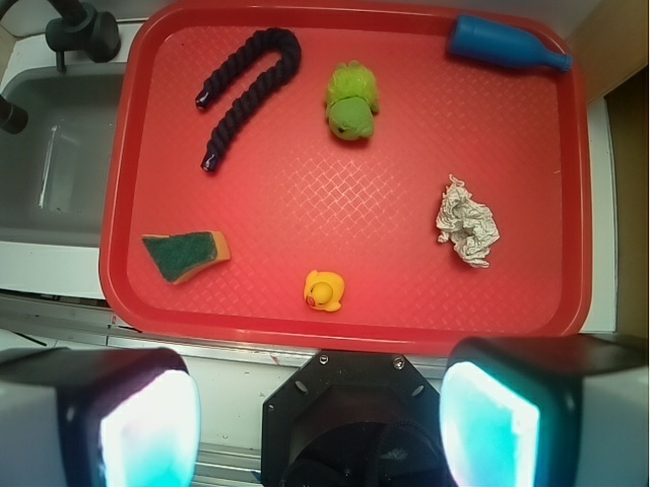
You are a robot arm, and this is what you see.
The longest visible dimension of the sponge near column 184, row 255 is 6.1 cm.
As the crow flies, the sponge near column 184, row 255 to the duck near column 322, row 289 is 11.2 cm.
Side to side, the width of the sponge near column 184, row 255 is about 3.6 cm.
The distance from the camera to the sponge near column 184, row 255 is 26.2 cm.
